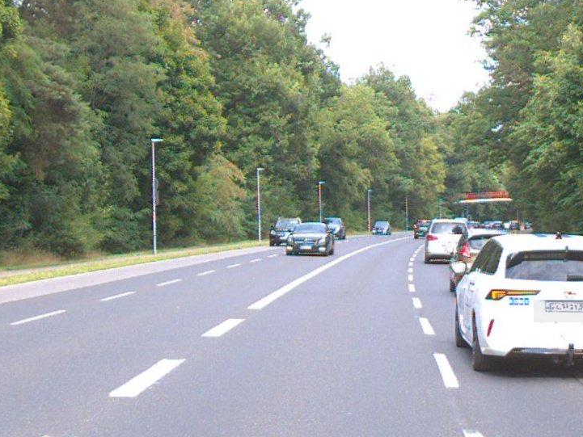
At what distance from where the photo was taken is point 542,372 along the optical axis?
45.1ft

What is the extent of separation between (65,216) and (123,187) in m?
16.7

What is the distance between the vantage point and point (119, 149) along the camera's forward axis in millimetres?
71017

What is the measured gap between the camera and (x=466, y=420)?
10.2 m

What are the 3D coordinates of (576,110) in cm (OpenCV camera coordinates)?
(1283, -466, 5840)

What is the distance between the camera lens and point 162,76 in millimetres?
68547

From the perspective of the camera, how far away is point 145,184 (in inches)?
3118

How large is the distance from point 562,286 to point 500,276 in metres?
0.96

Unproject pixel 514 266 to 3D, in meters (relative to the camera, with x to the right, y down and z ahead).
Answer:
(2.20, 0.45, 12.82)

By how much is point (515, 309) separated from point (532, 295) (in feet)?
0.67

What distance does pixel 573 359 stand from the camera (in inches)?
486

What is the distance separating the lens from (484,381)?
12.9m

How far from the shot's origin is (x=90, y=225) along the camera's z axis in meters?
57.4

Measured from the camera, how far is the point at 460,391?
40.0ft

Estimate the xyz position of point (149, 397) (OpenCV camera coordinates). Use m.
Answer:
(-1.25, 1.50, 11.54)
